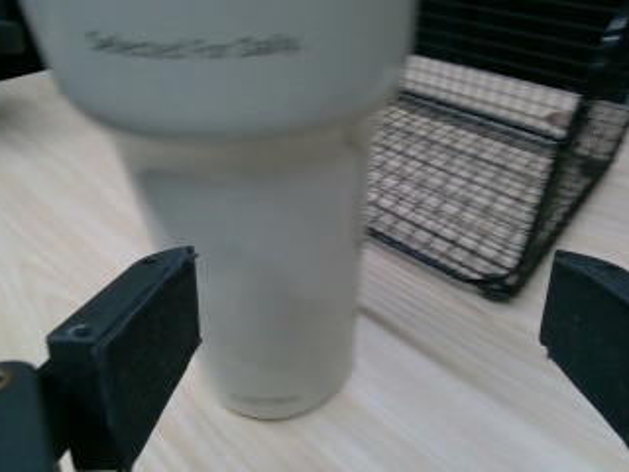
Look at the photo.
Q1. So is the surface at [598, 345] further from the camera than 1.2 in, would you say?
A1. yes

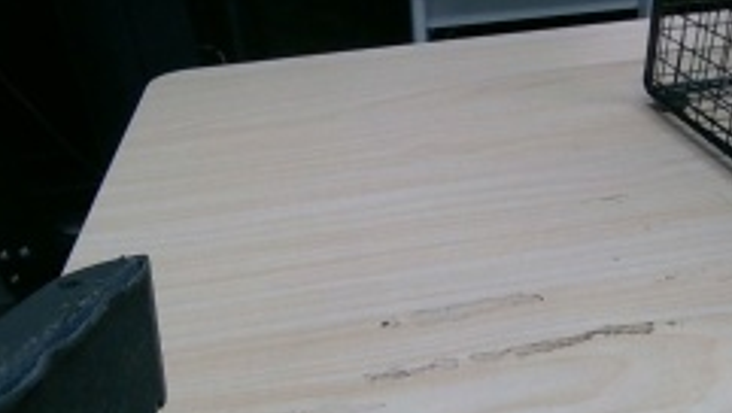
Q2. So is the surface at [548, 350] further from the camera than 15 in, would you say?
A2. no

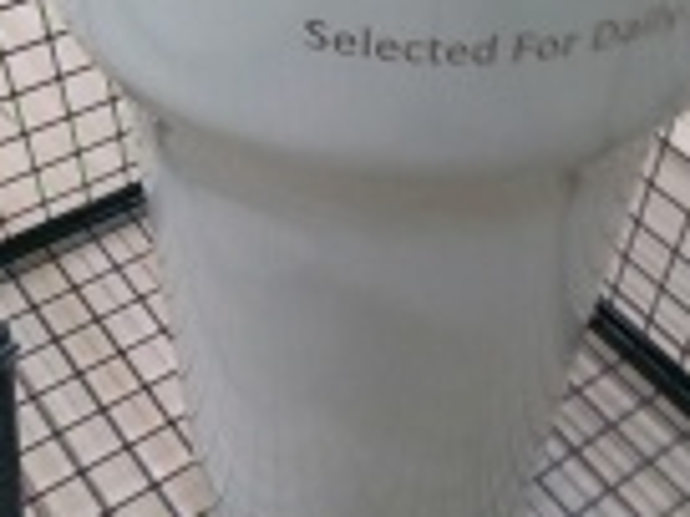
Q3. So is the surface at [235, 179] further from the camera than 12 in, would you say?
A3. no

